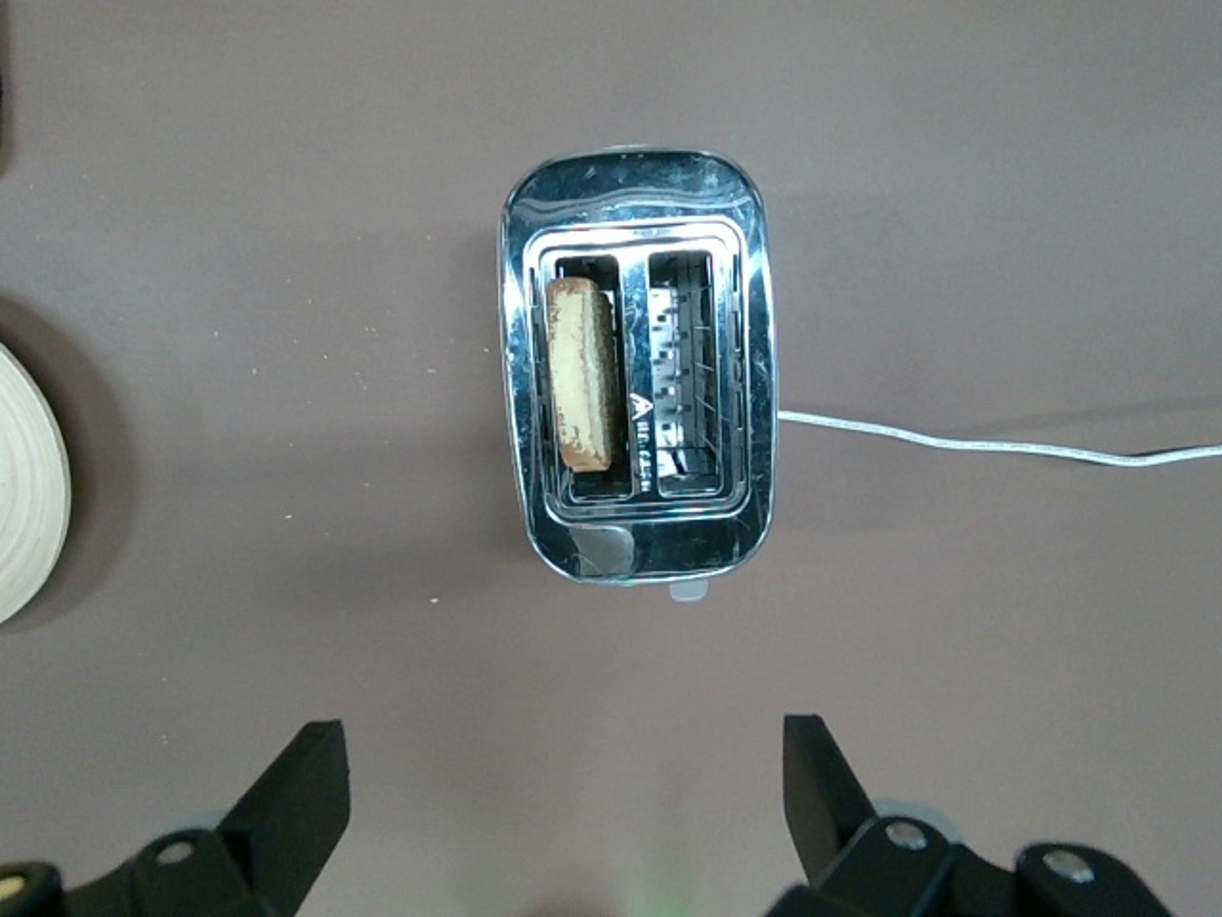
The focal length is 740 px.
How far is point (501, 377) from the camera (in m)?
0.602
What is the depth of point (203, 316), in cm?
59.4
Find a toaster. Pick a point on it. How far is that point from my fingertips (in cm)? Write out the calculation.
Where the fingertips would meet: pixel (566, 730), depth ~ 16.4 cm
Toaster: pixel (638, 190), depth ~ 40.1 cm
Ahead = object depth - fingertip depth = 40.1 - 16.4 = 23.7 cm
Right of the fingertips ~ 2.3 cm
Down from the fingertips ~ -20.7 cm
Total distance = sqrt(ahead**2 + right**2 + down**2) = sqrt(23.7**2 + 2.3**2 + (-20.7)**2) = 31.6 cm
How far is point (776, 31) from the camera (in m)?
0.551
